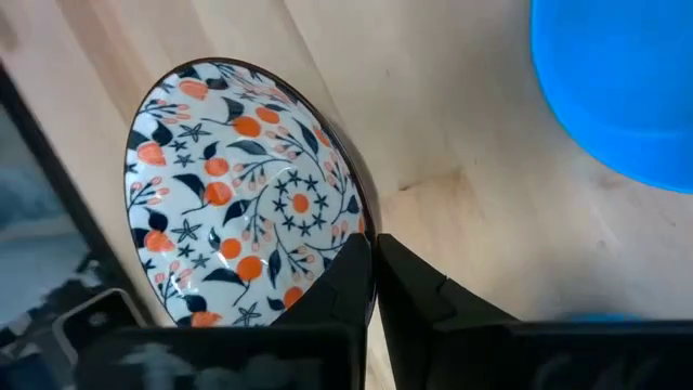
farther of the spot at pixel (298, 231) and the spot at pixel (47, 54): The spot at pixel (47, 54).
depth to the spot at pixel (655, 236): 0.16 m.
d(the spot at pixel (63, 72), the spot at pixel (390, 191)): 0.22 m.
the spot at pixel (419, 193) range from camera: 0.18 m.
the spot at pixel (63, 72) depth from viewpoint: 0.22 m.
closer: the spot at pixel (390, 191) or the spot at pixel (119, 245): The spot at pixel (390, 191).
d(the spot at pixel (47, 54), the spot at pixel (419, 193)): 0.24 m.
